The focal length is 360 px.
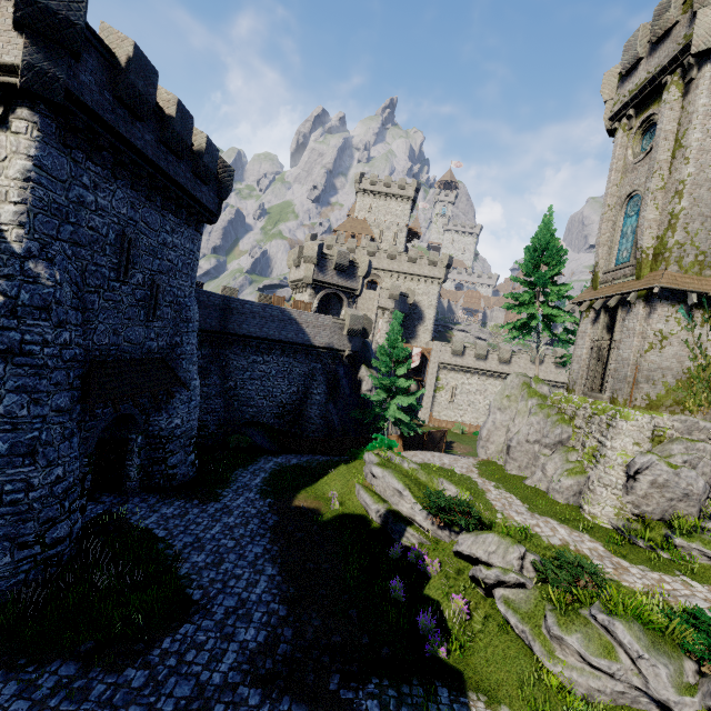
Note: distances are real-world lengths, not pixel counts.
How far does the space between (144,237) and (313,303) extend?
19233mm

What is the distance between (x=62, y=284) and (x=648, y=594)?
19.8 meters

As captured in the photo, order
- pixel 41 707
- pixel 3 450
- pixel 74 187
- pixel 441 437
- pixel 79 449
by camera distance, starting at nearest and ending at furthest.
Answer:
pixel 41 707
pixel 3 450
pixel 74 187
pixel 79 449
pixel 441 437

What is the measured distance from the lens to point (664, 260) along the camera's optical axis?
16500mm

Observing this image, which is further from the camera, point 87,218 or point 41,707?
point 87,218

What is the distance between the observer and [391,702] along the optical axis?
8.45m

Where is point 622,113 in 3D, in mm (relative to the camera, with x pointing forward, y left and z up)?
(20594, -15477, 13997)

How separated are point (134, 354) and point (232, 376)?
11.4m

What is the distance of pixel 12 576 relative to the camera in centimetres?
1006

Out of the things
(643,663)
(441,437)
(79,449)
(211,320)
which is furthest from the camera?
(441,437)

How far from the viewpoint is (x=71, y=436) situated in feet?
38.5

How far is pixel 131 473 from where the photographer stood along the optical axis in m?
16.6

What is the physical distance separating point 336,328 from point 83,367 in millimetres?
18959

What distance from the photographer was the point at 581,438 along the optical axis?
18938 mm

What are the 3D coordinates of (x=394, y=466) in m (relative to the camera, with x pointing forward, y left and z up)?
(18.77, -2.08, -5.83)

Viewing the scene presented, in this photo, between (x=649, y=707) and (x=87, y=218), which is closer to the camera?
(x=649, y=707)

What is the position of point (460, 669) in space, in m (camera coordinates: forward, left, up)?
(10.01, -2.96, -8.84)

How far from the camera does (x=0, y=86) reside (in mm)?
9477

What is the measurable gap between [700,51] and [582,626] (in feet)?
77.8

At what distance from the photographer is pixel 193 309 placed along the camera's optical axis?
19.2 meters

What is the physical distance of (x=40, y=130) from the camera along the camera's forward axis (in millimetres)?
9898

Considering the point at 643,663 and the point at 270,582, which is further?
the point at 270,582

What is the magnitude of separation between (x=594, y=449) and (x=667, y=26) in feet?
69.4
